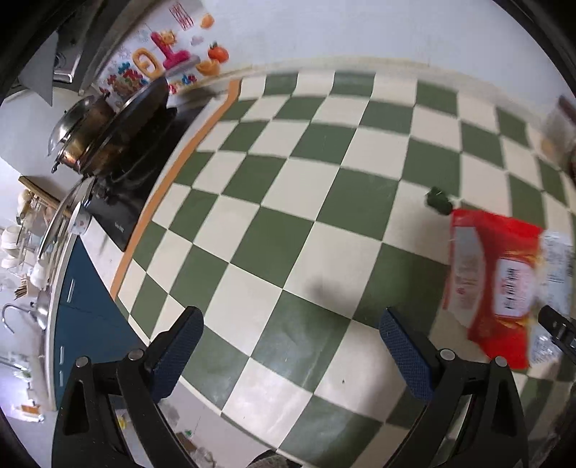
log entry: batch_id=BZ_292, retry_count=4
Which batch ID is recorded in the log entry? The batch ID is BZ_292.
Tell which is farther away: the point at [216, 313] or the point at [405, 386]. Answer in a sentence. The point at [216, 313] sits farther back.
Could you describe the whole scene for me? A green and cream checked surface with an orange-brown edge fills most of the view, with a red and white packet and a small dark green object lying on it towards the right. On the left are a dark hob with pans, blue cabinet fronts and a sink area with a tap, all seen at a tilt. Two dark gripper fingers reach in from the bottom of the picture.
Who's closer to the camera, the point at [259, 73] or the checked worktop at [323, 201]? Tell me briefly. the checked worktop at [323, 201]
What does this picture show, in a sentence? It shows a kitchen with a green and cream checked counter, where a red and white packet lies near the dark fingers of a gripper.
